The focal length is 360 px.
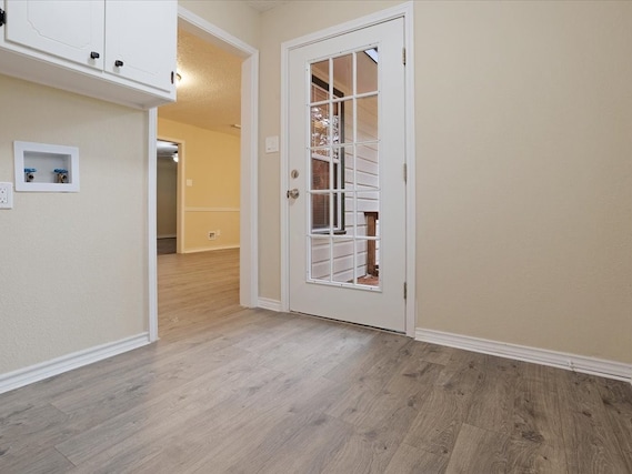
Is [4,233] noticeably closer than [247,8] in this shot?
Yes

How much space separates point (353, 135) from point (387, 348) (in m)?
1.39

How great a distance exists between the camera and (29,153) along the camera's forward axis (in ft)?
5.32

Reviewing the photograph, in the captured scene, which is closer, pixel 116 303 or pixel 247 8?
pixel 116 303

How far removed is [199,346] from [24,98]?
4.83ft

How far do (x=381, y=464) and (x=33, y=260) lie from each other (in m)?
1.68

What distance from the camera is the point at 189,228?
6.79 m

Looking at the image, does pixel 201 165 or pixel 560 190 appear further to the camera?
pixel 201 165

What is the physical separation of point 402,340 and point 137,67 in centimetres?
205

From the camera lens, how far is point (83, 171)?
70.5 inches

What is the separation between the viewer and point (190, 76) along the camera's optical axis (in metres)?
4.31

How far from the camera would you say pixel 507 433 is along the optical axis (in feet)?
4.19

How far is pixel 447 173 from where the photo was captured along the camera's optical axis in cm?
211

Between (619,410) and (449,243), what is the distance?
3.36ft

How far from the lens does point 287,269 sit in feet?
9.13

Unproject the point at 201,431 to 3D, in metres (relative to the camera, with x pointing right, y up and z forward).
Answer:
(-0.40, -0.69, 1.27)

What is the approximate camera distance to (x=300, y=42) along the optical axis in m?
2.66

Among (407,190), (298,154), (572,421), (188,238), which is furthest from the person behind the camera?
(188,238)

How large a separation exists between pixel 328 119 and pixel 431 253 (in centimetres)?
118

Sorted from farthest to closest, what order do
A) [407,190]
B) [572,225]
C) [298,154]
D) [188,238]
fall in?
[188,238] > [298,154] > [407,190] > [572,225]

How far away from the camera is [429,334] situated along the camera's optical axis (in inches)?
86.2

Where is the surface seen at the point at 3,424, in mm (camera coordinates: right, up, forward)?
(-1133, -681, 1295)

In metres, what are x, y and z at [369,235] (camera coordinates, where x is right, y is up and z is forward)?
(0.36, 0.01, 2.45)
